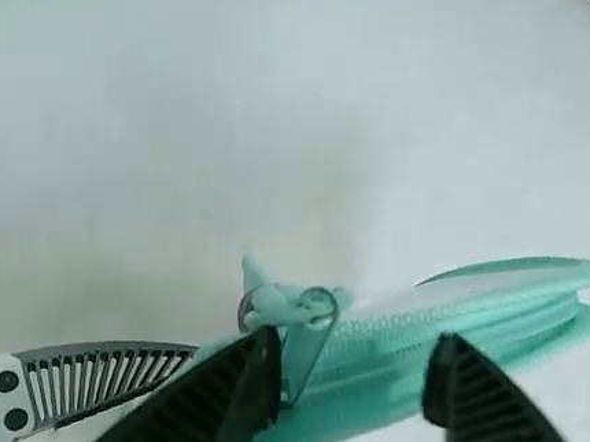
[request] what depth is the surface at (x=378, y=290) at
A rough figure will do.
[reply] 35 cm.
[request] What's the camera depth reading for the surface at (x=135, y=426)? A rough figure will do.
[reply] 10 cm.
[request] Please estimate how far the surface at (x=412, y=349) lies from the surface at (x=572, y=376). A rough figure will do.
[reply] 22 cm.
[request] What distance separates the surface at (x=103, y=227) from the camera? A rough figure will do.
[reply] 36 cm.
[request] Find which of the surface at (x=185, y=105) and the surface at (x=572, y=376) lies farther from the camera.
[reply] The surface at (x=185, y=105).
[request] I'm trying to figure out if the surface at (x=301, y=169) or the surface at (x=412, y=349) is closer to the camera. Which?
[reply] The surface at (x=412, y=349).
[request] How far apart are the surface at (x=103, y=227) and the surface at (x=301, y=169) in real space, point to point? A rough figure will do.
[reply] 12 cm.
